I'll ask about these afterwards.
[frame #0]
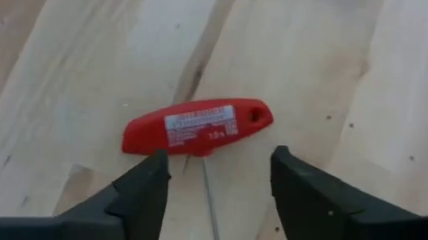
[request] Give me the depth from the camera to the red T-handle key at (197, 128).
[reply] The depth is 13.2cm.
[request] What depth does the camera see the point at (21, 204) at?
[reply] 12.4cm from the camera.
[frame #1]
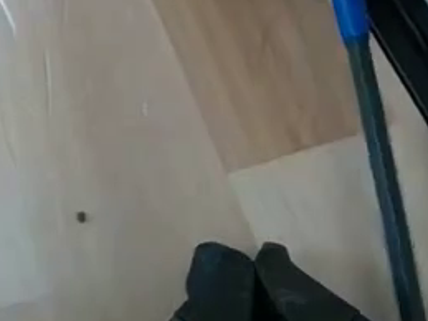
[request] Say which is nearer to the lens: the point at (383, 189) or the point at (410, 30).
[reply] It looks like the point at (383, 189) is nearer.
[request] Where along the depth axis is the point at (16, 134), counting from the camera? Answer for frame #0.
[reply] The depth is 12.3cm.
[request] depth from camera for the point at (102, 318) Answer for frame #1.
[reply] 10.0cm or so.
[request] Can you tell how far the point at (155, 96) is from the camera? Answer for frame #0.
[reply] Maybe 14.0cm.
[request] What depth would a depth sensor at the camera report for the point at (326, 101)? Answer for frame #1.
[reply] I'd estimate 12.8cm.
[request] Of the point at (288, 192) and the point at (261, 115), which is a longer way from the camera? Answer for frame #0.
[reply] The point at (261, 115) is further away.
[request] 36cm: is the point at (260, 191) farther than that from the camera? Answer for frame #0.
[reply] no
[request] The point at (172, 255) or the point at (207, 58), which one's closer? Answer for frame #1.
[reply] Pretty sure it's the point at (172, 255).
